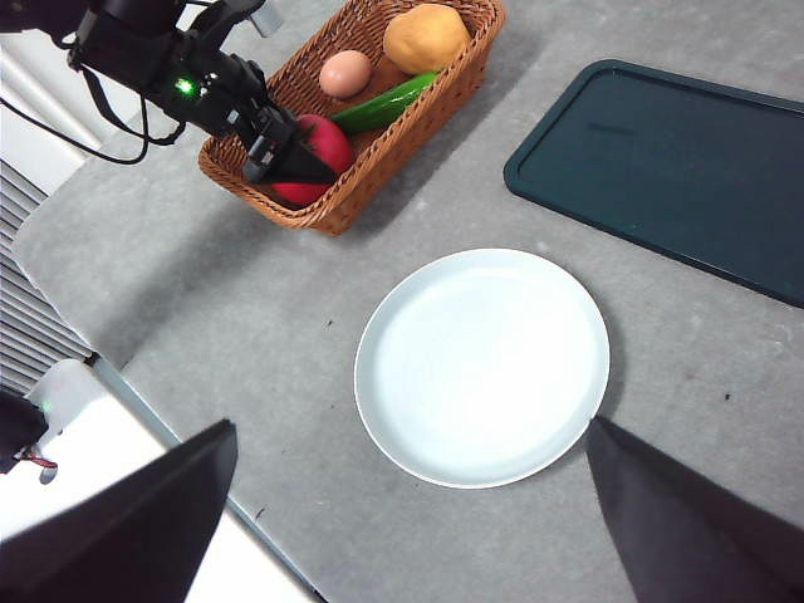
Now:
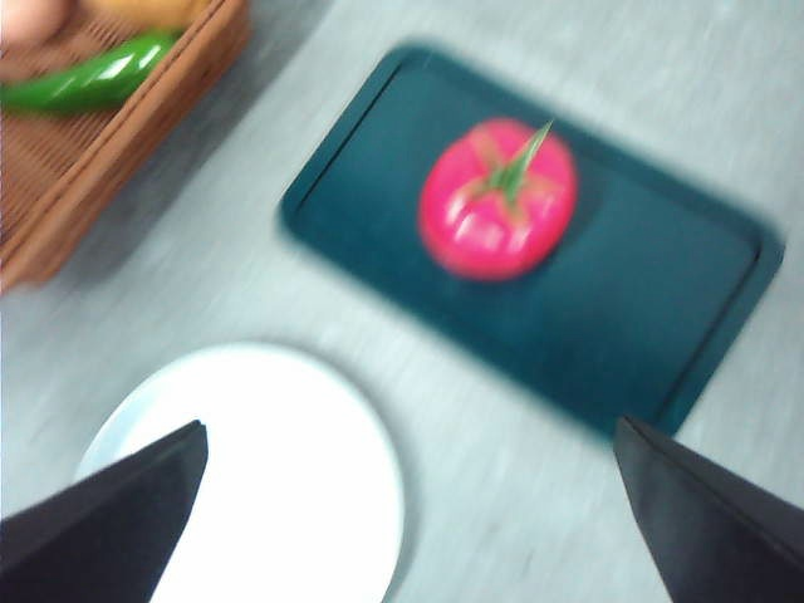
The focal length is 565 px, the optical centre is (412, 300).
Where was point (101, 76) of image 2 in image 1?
[392, 100]
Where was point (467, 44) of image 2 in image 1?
[642, 60]
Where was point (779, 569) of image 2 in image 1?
on the gripper
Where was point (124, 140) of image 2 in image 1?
[414, 118]
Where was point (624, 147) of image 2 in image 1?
[776, 102]
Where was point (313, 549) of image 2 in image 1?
[535, 387]
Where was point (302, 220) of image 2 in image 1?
[521, 176]
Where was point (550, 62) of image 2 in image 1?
[708, 61]
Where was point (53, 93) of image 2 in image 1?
[364, 112]
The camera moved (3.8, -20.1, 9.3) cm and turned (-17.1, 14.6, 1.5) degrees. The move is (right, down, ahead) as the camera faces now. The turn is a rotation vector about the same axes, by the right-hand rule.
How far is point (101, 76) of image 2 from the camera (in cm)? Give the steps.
Same point in image 1: (392, 100)
Lens distortion: small
Corrected for the turn = (392, 100) rotated by (17.1, -14.6, -1.5) degrees = (215, -134)
Parallax in y = -134 - 76 = -210 px
Pixels from centre = -134 - 300 = -434 px
Depth = (focal length · move down - pixels from centre · move ahead) / parallax = (565 · (-20.1) - (-434) · 9.3) / (-210) = (-11356.5 - (-4036.2)) / (-210) = -7320.3 / (-210) = 34.9 cm
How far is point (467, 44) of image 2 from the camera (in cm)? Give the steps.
Same point in image 1: (642, 60)
Lens distortion: small
Corrected for the turn = (642, 60) rotated by (17.1, -14.6, -1.5) degrees = (504, -152)
Parallax in y = -152 - 44 = -196 px
Pixels from centre = -152 - 300 = -452 px
Depth = (focal length · move down - pixels from centre · move ahead) / parallax = (565 · (-20.1) - (-452) · 9.3) / (-196) = (-11356.5 - (-4203.6)) / (-196) = -7152.9 / (-196) = 36.5 cm
